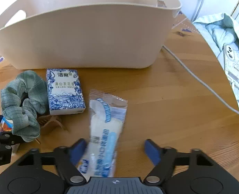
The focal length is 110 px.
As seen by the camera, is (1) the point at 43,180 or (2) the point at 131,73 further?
(2) the point at 131,73

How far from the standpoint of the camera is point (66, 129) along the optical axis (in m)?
0.142

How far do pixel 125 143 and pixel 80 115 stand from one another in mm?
77

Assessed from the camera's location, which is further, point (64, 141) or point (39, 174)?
point (64, 141)

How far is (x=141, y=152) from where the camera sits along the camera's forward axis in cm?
12.9

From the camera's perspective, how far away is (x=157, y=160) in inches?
3.12

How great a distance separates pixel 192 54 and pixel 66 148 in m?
0.263

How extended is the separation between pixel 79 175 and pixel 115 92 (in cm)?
12.4

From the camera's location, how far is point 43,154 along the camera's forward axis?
0.066 m

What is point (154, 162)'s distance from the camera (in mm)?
85

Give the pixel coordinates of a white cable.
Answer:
(200, 80)

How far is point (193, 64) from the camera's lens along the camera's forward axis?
16.8 cm

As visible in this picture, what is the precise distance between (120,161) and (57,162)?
0.303 ft

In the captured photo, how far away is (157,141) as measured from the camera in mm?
132

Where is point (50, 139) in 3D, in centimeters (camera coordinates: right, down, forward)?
(-11.3, 6.7, 13.7)

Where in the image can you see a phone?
(230, 63)

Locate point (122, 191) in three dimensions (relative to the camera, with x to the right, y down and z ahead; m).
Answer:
(0.002, 0.050, 0.040)

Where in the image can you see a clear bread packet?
(106, 128)

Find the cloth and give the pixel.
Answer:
[23,103]

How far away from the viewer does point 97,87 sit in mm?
165
